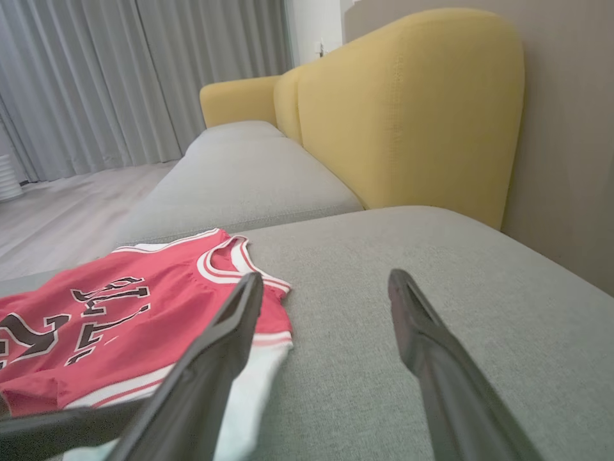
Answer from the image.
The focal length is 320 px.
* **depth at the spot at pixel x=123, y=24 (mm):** 3153
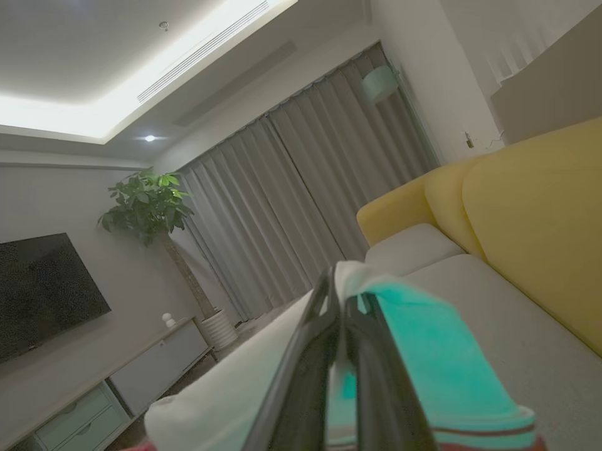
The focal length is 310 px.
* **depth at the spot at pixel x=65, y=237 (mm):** 2660
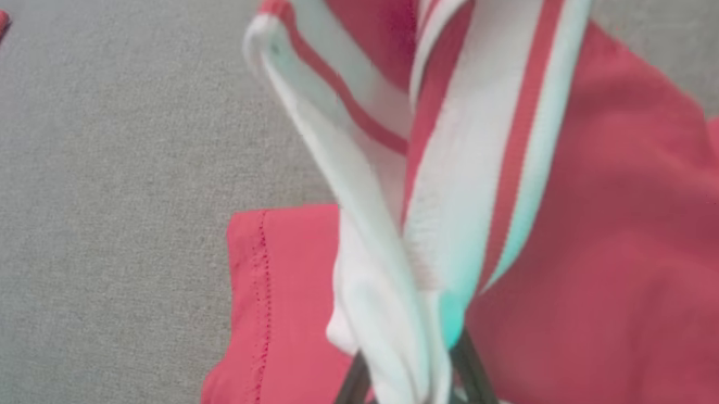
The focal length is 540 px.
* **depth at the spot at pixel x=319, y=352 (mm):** 180
